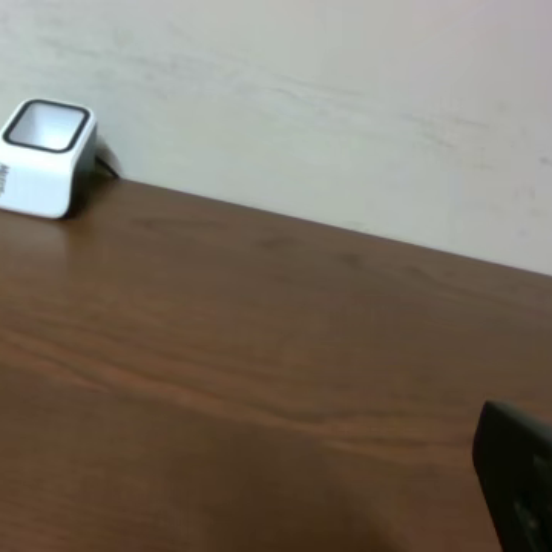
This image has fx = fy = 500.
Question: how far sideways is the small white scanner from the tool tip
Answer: left by 169 millimetres

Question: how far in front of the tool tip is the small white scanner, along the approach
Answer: 415 millimetres

